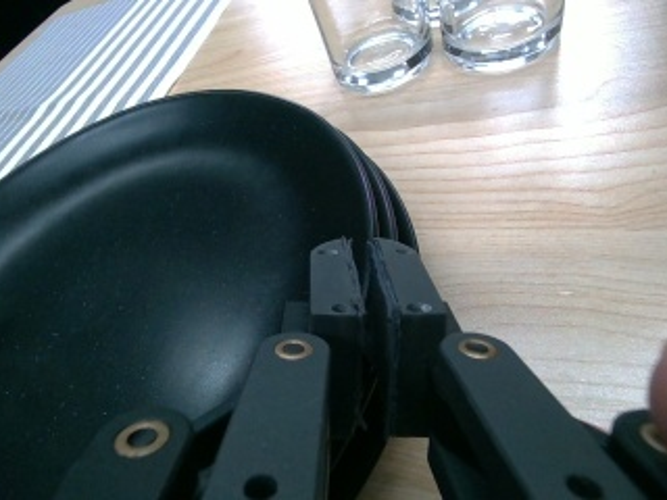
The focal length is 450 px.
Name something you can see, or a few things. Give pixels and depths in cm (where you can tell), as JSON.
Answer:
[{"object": "plates", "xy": [142, 240], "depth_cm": 19.9}, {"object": "desk", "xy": [590, 186], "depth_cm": 16.9}, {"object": "glasses", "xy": [442, 32]}]

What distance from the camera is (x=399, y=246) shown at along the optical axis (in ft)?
0.342

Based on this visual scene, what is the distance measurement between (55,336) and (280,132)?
0.413 feet

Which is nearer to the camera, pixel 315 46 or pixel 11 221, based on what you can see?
pixel 11 221

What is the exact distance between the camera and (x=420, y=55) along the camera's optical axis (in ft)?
0.780

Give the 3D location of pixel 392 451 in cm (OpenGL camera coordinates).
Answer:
(1.7, -5.7, -12.9)

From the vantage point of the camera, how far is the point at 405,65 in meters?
0.236

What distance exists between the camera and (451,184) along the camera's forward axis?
19.1 centimetres

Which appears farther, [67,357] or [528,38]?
[528,38]

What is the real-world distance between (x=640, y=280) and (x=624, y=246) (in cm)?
1.3

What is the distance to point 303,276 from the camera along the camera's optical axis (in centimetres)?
16.4

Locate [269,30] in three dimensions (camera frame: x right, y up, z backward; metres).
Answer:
(-0.048, 0.167, -0.341)

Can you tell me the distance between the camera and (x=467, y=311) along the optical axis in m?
0.153

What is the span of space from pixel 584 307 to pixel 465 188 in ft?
0.218

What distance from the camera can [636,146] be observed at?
0.572 feet

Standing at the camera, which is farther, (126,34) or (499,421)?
(126,34)

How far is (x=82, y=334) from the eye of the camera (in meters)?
0.181
